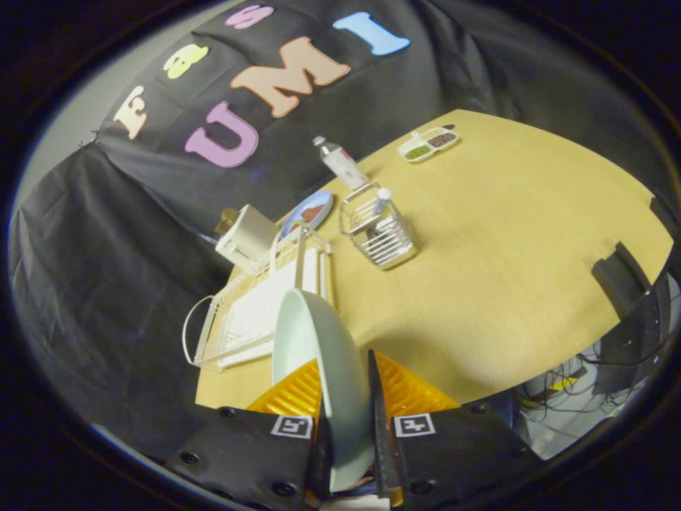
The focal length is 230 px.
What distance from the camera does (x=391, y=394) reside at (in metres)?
0.089

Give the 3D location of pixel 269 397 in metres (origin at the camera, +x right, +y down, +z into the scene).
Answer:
(-0.035, 0.076, 0.086)

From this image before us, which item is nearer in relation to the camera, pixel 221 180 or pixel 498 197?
pixel 498 197

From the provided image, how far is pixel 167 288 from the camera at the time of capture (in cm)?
77.8

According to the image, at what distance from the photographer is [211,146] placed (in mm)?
753

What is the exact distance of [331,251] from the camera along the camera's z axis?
470 millimetres

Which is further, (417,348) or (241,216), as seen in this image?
(241,216)

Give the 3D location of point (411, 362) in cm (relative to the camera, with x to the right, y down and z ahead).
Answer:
(7.7, 13.6, 22.4)

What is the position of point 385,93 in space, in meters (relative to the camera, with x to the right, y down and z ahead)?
(0.141, -0.648, 0.601)

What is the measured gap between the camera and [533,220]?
217 millimetres

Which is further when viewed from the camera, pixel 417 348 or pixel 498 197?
pixel 498 197

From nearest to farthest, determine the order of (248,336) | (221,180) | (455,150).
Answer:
(455,150), (248,336), (221,180)

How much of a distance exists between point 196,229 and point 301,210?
2.227ft

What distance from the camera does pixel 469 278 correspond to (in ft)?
0.790

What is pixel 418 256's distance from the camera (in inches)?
12.38

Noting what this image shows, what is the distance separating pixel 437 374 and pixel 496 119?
0.643 m

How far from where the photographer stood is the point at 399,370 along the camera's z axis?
0.110 meters

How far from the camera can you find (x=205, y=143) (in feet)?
2.415

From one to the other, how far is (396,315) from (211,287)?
97.4 centimetres

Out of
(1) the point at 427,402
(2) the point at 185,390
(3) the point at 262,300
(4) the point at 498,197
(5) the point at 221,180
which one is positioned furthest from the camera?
(5) the point at 221,180

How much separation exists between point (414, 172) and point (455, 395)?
47.0 centimetres

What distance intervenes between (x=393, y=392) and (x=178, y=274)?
106.6cm

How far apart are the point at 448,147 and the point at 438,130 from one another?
0.098 metres
